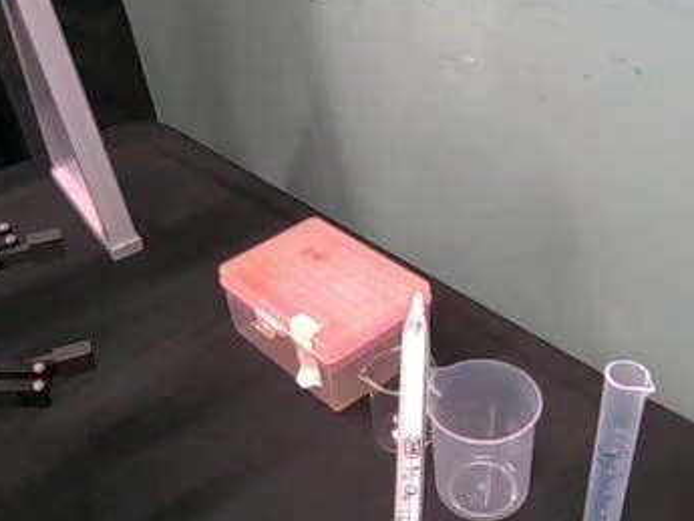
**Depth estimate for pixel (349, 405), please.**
I'd estimate 48.0 cm.

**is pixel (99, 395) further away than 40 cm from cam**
yes

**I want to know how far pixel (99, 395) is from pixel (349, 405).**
That's roughly 16.4 cm.

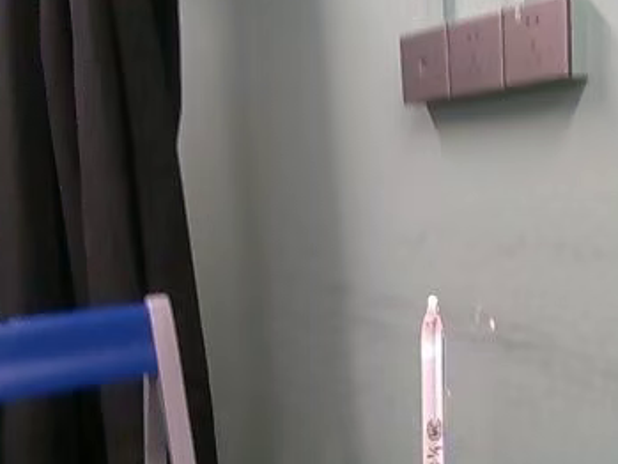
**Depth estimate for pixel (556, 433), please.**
I'd estimate 80.0 cm.

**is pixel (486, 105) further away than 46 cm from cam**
yes

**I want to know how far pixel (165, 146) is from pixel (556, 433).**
That's roughly 67.3 cm.

